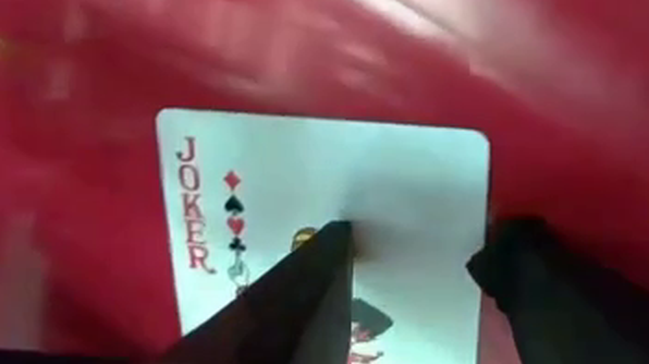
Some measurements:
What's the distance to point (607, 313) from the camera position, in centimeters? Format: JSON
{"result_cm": 6.9}
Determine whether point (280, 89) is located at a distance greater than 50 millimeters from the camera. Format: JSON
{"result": true}
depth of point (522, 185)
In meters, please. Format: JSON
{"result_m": 0.094}
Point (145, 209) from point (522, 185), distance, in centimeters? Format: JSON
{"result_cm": 7.1}
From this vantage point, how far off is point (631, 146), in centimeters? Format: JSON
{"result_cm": 8.6}
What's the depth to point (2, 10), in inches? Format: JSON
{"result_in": 4.3}
